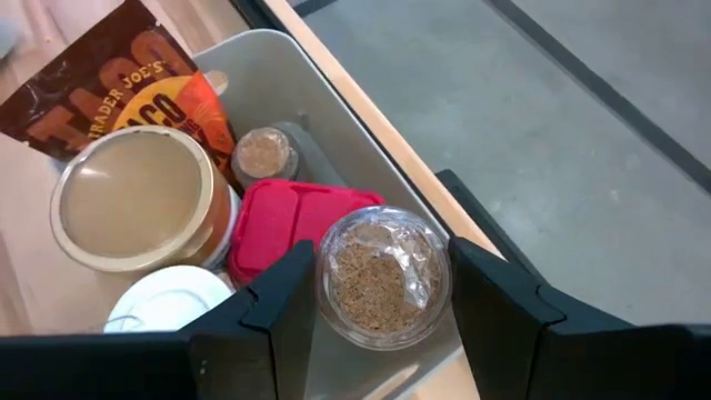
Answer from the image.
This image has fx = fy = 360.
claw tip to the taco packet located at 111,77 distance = 15.0 cm.
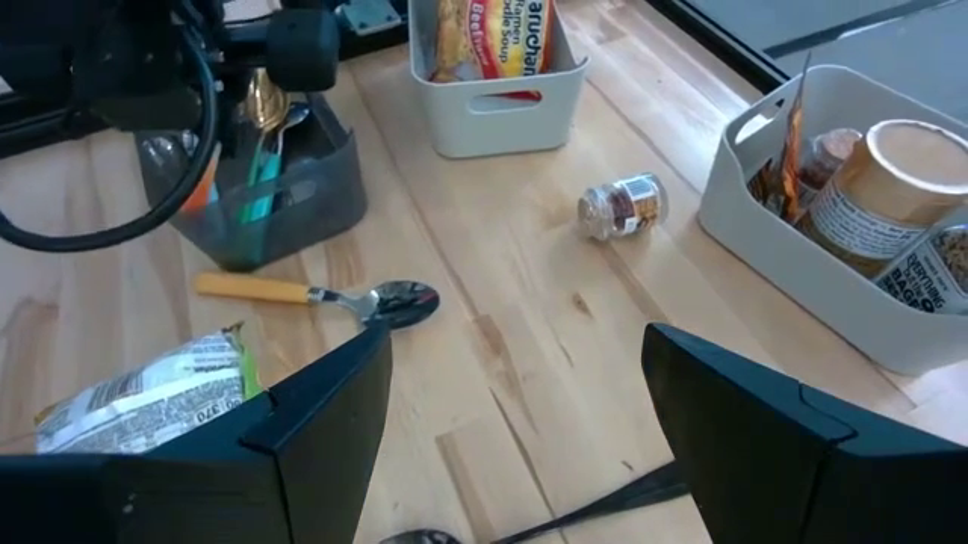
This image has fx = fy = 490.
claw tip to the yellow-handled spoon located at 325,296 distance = 27.0 cm.
